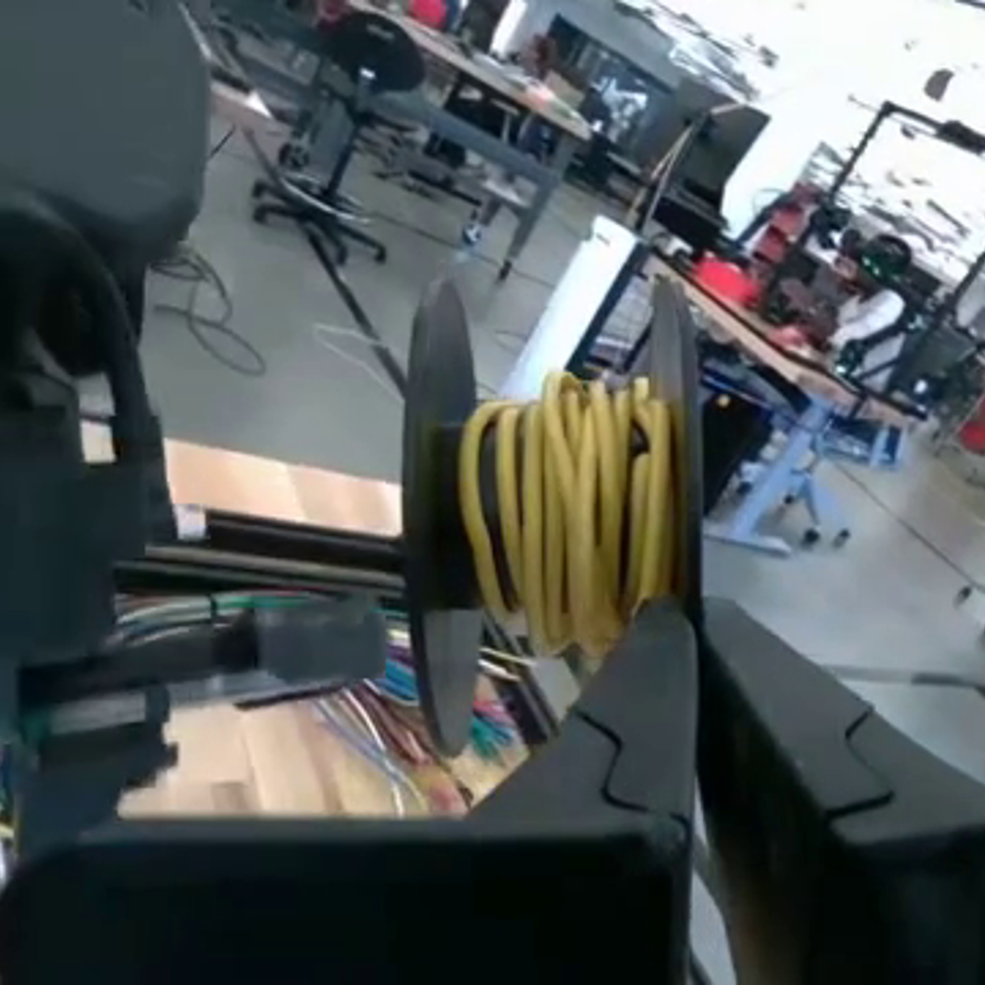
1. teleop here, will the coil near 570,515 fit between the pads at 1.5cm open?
no
